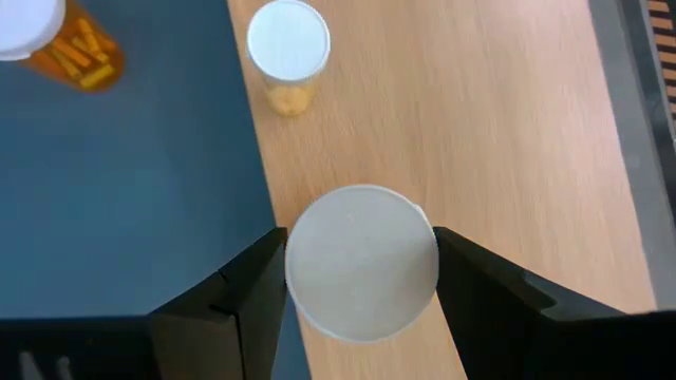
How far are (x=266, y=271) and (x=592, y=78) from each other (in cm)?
21.2

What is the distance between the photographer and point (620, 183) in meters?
0.19

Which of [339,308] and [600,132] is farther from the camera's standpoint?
[600,132]

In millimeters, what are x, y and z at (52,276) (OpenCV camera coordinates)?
(-161, 50, 193)

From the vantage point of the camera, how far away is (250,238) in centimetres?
20.9

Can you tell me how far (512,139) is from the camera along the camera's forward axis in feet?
0.61

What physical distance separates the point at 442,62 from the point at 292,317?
169mm

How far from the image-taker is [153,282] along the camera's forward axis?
0.657 ft

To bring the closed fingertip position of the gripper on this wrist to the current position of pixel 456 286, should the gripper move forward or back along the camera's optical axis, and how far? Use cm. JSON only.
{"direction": "back", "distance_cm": 2.1}

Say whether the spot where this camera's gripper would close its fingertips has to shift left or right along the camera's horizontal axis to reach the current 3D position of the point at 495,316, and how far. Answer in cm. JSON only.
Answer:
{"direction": "right", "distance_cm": 2.3}

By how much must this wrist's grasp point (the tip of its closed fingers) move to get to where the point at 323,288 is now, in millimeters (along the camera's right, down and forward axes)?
(-14, 9, -15)

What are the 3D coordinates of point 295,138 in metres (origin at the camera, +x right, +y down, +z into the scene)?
(-0.020, -0.024, 0.171)

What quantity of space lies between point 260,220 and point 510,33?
6.99 inches

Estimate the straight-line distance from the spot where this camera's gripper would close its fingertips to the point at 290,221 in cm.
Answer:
6.9

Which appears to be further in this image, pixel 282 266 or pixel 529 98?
pixel 529 98

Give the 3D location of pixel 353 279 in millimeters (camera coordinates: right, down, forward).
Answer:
(5, 25, 95)

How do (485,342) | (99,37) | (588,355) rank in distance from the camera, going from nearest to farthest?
(588,355) → (485,342) → (99,37)

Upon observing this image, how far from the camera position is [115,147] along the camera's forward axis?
7.89 inches

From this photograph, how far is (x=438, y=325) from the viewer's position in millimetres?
177

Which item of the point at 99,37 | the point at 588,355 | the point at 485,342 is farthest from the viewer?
the point at 99,37

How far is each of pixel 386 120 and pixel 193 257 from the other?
13.6 centimetres

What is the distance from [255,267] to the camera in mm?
76

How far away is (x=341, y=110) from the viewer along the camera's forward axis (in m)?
0.17

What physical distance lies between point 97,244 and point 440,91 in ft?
0.69

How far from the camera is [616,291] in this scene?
0.19 meters
